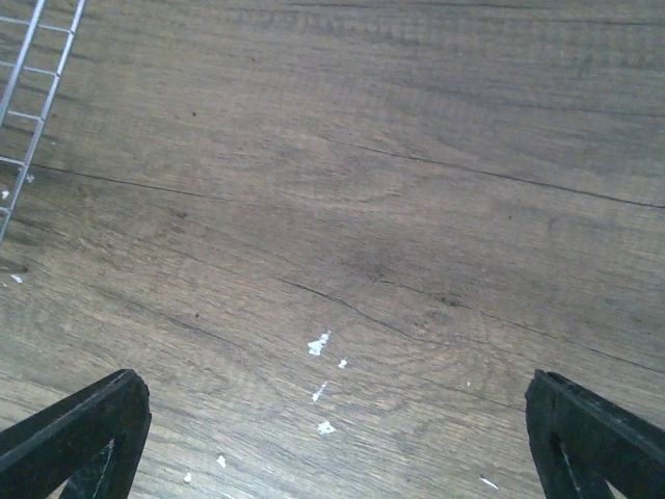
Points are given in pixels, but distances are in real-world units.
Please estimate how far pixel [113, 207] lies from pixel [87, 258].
I get 0.04 m.
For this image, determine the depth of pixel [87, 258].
About 0.26 m from the camera.
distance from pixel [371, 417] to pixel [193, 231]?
Around 0.15 m, point to point.
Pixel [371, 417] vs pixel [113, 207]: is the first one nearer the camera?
Yep.
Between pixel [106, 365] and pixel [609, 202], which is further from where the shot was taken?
It would be pixel [106, 365].
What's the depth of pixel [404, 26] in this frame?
It's about 0.24 m away.
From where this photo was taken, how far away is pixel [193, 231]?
0.25 m from the camera.
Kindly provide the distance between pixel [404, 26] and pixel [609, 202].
The distance is about 0.15 m.
